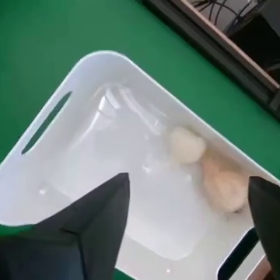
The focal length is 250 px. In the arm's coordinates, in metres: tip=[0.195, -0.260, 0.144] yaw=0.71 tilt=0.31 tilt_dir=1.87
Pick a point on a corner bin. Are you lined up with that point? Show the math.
Corner bin: pixel (75, 166)
Going straight down, the gripper lands at: (161, 149)
Error right in the image ≈ -0.082 m
Error up in the image ≈ -0.015 m
Image right, in the arm's axes = (cos(yaw), sin(yaw)) = (cos(0.71), sin(0.71)) = (0.758, 0.652)
Image up, in the arm's axes = (-sin(yaw), cos(yaw)) = (-0.652, 0.758)
Move = error right · image right + error up · image up = -0.082 · (0.758, 0.652) + (-0.015) · (-0.652, 0.758) = (-0.052, -0.065) m
New position = tip + move = (0.195, -0.260) + (-0.052, -0.065) = (0.143, -0.325) m
Distance to move = √((-0.052)² + (-0.065)²) = 0.083 m
Lined up (within 0.02 m)? 0.083 ≥ 0.02, so no
